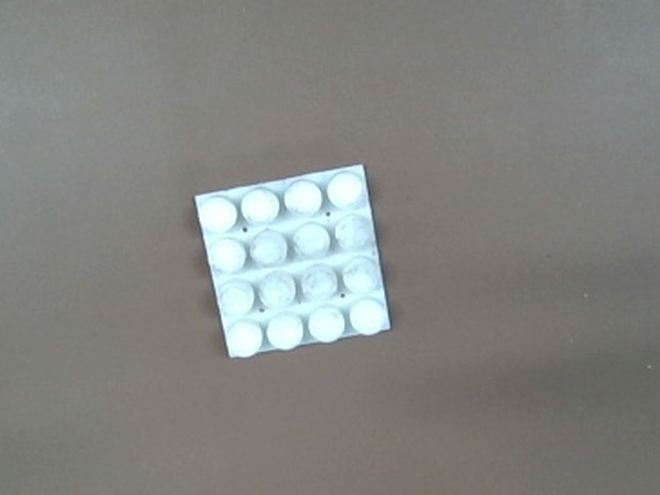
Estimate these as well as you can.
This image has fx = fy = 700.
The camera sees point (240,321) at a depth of 21 in.
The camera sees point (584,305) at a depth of 22 in.
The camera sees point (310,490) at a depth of 22 in.
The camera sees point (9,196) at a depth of 21 in.
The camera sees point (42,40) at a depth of 20 in.
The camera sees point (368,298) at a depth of 21 in.
